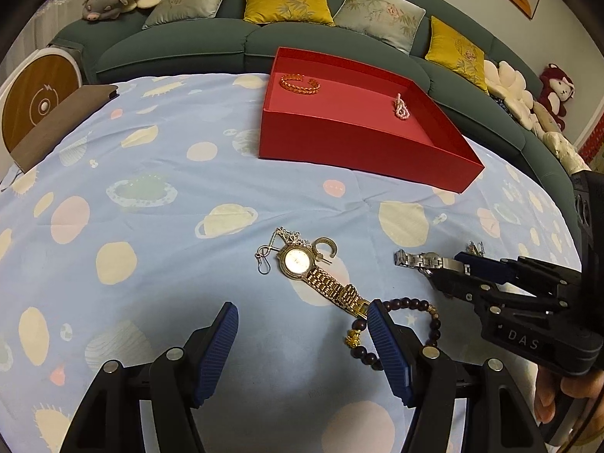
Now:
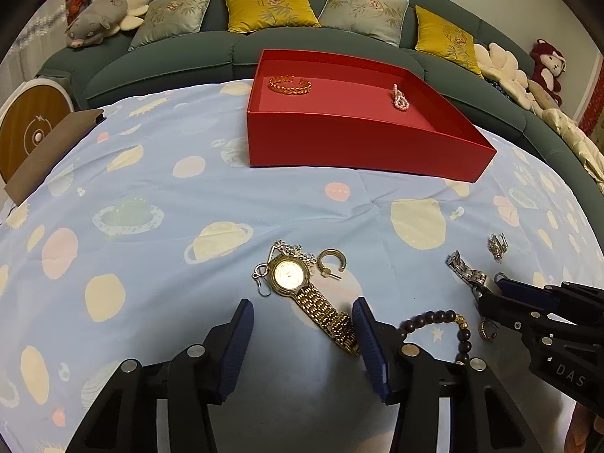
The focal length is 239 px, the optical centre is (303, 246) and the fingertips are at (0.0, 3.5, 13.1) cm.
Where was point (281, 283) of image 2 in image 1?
[291, 268]
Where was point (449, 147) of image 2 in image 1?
[440, 159]
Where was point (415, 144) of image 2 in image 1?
[409, 153]
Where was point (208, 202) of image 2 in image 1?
[219, 185]
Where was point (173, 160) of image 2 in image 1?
[187, 143]
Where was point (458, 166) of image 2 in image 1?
[447, 177]
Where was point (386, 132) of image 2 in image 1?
[384, 141]
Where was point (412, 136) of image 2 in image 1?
[407, 147]
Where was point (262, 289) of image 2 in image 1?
[261, 268]
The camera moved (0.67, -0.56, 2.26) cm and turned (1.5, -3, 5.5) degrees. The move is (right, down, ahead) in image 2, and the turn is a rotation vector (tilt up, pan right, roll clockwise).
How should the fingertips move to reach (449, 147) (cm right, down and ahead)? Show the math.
Match in image 1: (440, 159)
Lens distortion: too large to triangulate
Depth ≈ 17.0 cm
Right of the camera ≈ 13.0 cm
Down from the camera ≈ -8.8 cm
From the fingertips = (right, down, depth) - fingertips = (13.0, -8.8, 17.0) - (0.0, 3.5, 13.1) = (13.0, -12.3, 3.9) cm
If I closed now, would that point be between the fingertips? no
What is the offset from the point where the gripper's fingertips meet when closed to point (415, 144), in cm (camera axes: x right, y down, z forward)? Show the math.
Match in image 1: (409, 153)
Lens distortion: too large to triangulate
Depth ≈ 17.0 cm
Right of the camera ≈ 9.3 cm
Down from the camera ≈ -8.5 cm
From the fingertips = (right, down, depth) - fingertips = (9.3, -8.5, 17.0) - (0.0, 3.5, 13.1) = (9.3, -12.0, 3.9) cm
If I closed now, would that point be between the fingertips? no
